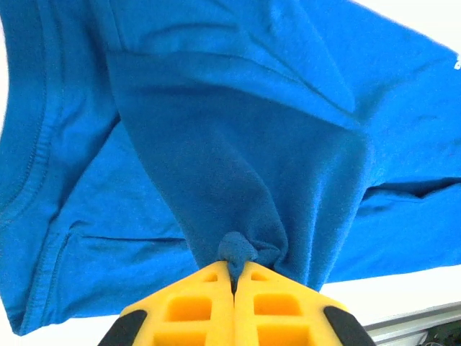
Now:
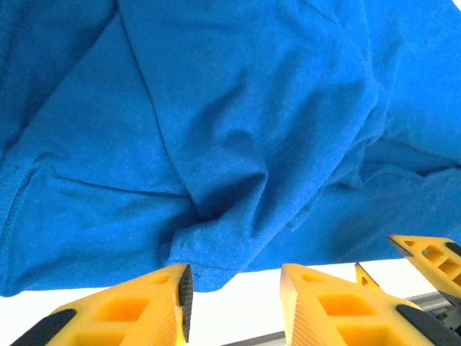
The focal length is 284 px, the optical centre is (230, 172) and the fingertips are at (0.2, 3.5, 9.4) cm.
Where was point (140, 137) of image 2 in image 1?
[146, 200]
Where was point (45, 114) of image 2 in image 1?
[74, 196]
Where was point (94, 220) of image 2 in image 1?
[115, 265]
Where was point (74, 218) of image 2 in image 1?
[101, 264]
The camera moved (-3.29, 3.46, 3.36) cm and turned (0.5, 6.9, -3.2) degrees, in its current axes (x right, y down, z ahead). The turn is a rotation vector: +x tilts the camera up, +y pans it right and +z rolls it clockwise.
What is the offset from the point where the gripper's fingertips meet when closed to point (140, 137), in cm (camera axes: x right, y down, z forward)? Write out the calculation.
Match in image 1: (146, 200)
Lens distortion: small
Corrected for the turn = (146, 200) rotated by (-0.5, -6.9, 3.2) degrees = (106, 198)
Parallax in y = 198 - 137 = 61 px
Pixels from centre = 198 - 172 = 26 px
Depth = (focal length · move down - pixels from centre · move ahead) / parallax = (284 · 3.46 - 26 · 3.36) / 61 = (982.64 - 87.36) / 61 = 895.28 / 61 = 14.7 cm
Right of the camera = (x - centre x) · depth / focal length = (140 - 230) · 14.7 / 284 = -4.7 cm
Down from the camera = (y - centre y) · depth / focal length = (137 - 172) · 14.7 / 284 = -1.8 cm
Offset = (right, down, depth) - fingertips = (-4.7, -1.8, 14.7) - (0.2, 3.5, 9.4) = (-4.9, -5.3, 5.3) cm
Between the fingers? no
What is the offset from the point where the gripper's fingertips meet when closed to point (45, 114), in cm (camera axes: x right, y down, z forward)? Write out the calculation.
Match in image 1: (74, 196)
Lens distortion: small
Corrected for the turn = (74, 196) rotated by (-0.5, -6.9, 3.2) degrees = (25, 190)
Parallax in y = 190 - 114 = 76 px
Pixels from centre = 190 - 172 = 18 px
Depth = (focal length · move down - pixels from centre · move ahead) / parallax = (284 · 3.46 - 18 · 3.36) / 76 = (982.64 - 60.48) / 76 = 922.16 / 76 = 12.1 cm
Right of the camera = (x - centre x) · depth / focal length = (45 - 230) · 12.1 / 284 = -7.9 cm
Down from the camera = (y - centre y) · depth / focal length = (114 - 172) · 12.1 / 284 = -2.5 cm
Offset = (right, down, depth) - fingertips = (-7.9, -2.5, 12.1) - (0.2, 3.5, 9.4) = (-8.1, -6.0, 2.7) cm
Between the fingers? no
